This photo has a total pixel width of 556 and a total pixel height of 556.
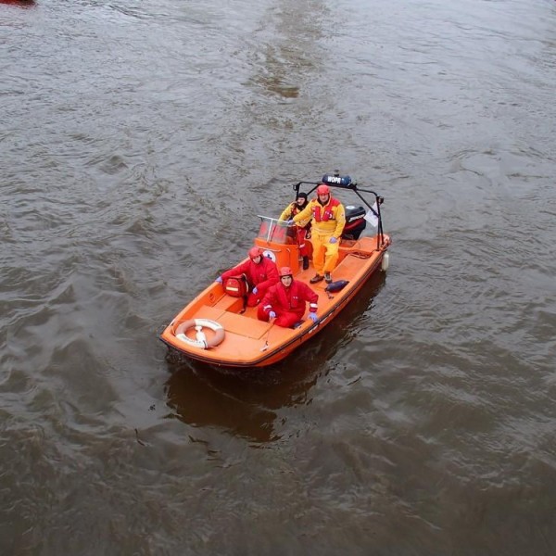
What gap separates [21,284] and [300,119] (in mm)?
10837

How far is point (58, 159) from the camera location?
49.4ft

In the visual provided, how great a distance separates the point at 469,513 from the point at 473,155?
1214cm

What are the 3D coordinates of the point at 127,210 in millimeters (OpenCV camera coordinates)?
(-3360, -1499, 13250)

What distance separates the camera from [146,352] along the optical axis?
9.23 meters

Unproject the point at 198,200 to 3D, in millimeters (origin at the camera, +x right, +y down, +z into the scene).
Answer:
(-1867, -1823, 13992)

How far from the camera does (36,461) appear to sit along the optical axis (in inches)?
290

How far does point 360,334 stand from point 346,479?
315 centimetres

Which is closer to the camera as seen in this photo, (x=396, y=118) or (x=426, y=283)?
(x=426, y=283)

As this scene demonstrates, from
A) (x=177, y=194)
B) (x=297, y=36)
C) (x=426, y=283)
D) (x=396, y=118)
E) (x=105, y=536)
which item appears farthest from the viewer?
(x=297, y=36)

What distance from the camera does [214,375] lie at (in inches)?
344

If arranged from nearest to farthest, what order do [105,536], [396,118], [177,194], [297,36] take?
[105,536] < [177,194] < [396,118] < [297,36]

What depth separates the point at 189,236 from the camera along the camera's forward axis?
41.2 ft

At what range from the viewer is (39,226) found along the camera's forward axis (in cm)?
1238

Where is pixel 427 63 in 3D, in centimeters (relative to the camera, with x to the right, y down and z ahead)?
(593, -851, 2355)

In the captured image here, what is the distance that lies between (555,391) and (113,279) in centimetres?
771

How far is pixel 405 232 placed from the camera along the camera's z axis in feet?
43.8

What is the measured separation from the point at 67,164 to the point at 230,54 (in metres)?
10.8

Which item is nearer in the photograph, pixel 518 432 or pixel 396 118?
pixel 518 432

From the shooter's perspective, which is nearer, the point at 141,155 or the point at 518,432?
the point at 518,432

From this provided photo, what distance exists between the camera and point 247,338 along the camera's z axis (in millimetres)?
8570

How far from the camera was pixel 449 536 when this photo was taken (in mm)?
6824

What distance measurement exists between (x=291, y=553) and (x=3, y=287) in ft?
22.9
